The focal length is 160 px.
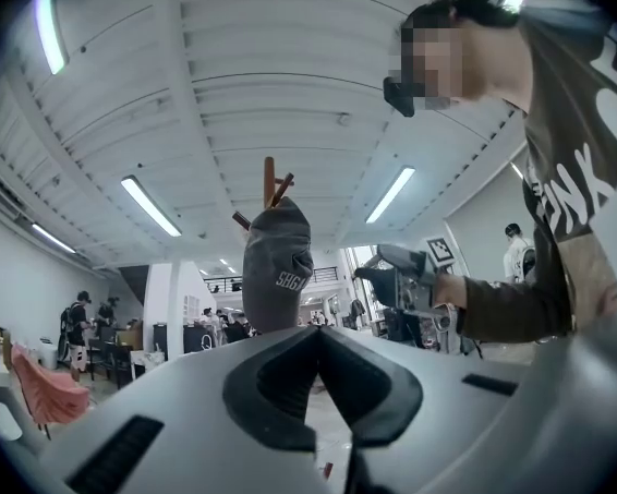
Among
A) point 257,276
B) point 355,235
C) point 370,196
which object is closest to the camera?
point 257,276

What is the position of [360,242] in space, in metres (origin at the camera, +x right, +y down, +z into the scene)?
(1.164, -0.100, 3.589)

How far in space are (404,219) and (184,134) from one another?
411.4 centimetres

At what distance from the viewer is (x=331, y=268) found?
5.21 metres

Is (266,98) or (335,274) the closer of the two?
(266,98)

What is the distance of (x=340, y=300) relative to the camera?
5300 mm

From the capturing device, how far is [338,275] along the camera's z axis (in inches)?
204.23

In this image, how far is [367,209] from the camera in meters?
2.86

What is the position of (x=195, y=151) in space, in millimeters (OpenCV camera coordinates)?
(-1045, -884, 1231)

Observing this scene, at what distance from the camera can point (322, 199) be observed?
2.46m

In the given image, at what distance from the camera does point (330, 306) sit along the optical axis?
525.7cm

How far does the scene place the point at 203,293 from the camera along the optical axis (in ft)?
16.16

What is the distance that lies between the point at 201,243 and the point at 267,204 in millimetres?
3367

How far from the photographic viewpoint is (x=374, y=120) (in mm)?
1379

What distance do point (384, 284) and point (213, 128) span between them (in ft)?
6.05

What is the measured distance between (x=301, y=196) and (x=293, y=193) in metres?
0.14

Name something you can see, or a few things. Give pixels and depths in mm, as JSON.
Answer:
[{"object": "cap", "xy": [277, 264], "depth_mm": 254}]

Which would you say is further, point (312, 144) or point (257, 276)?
point (312, 144)
